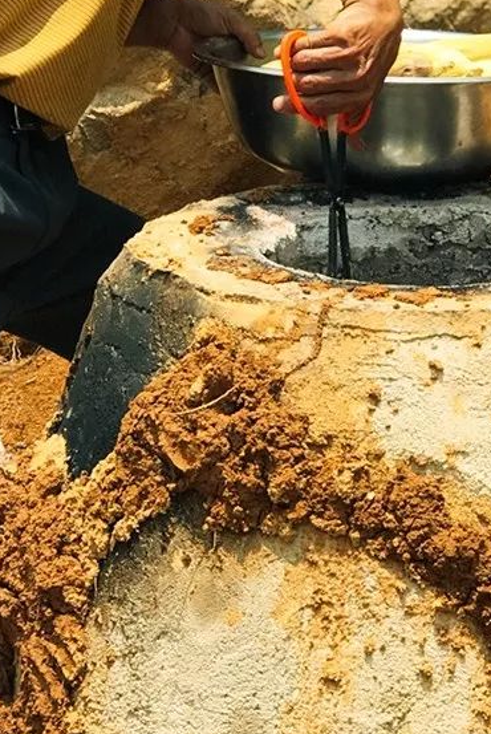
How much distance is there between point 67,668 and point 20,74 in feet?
2.90

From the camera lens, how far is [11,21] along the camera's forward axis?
109 inches

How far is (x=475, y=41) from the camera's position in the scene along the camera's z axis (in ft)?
10.3

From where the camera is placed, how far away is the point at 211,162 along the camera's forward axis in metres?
4.79

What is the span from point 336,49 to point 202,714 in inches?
34.4

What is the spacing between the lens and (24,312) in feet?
10.4

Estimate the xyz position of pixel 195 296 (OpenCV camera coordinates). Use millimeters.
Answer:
(-67, -95, 2508)

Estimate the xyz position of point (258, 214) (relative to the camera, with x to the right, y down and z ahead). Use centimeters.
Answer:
(2, -24, 293)

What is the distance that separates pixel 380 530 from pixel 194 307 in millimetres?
397

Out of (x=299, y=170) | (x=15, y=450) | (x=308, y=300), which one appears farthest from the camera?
(x=15, y=450)

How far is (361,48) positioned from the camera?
238 cm

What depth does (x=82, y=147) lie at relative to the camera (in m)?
4.63

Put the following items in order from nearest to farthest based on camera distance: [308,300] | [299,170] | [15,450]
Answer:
[308,300] → [299,170] → [15,450]

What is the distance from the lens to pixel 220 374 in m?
2.44

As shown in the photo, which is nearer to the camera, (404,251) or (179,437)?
(179,437)

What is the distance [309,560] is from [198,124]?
8.17 ft

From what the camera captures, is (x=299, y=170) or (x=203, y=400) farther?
(x=299, y=170)

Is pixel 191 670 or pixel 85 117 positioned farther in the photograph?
pixel 85 117

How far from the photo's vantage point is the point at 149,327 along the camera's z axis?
2581mm

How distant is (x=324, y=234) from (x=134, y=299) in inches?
17.5

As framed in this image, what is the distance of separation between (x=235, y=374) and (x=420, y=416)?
250 mm

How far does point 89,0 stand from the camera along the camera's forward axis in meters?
2.80

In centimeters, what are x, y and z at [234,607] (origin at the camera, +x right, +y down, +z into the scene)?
(-1, 31, 242)
